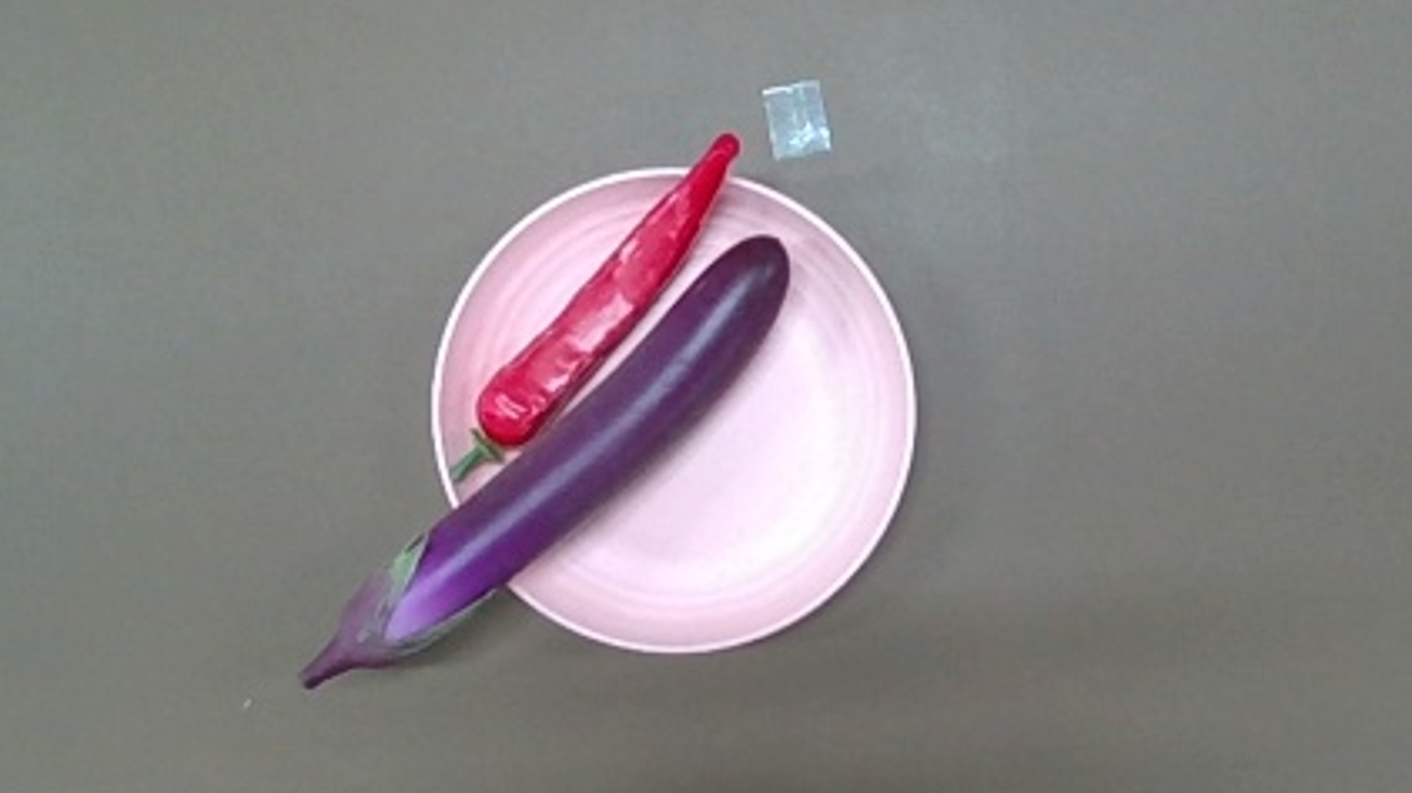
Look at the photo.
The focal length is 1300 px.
From what you can see, is the eggplant too wide to fit between fingers opened to 2 centimeters?
A. Yes
B. No
A
To place the pink plate near column 761, row 513 at the eggplant, would a person move it down or up in the picture?
A. down
B. up
B
